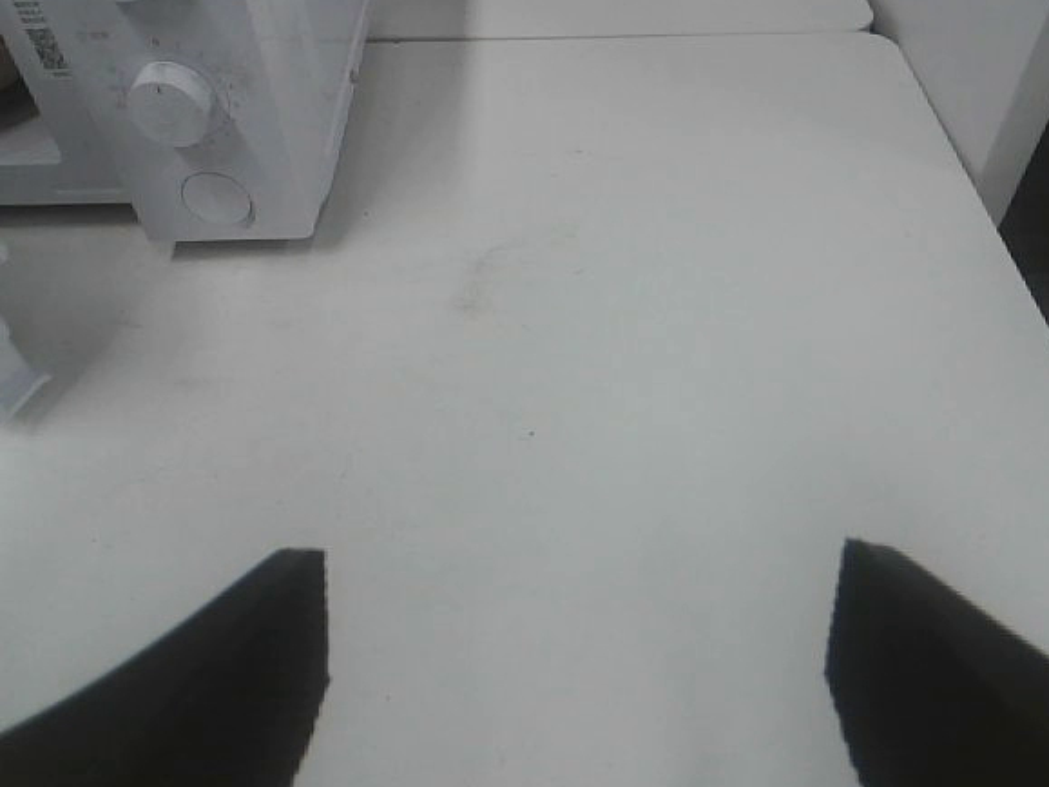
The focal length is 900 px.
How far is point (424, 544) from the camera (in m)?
0.40
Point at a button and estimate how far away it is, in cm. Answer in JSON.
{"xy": [220, 198], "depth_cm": 48.9}
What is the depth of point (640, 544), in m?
0.40
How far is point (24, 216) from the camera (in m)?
0.55
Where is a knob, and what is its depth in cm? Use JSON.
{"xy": [174, 100], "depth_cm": 42.6}
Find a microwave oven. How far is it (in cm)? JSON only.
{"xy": [274, 140], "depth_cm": 46.4}
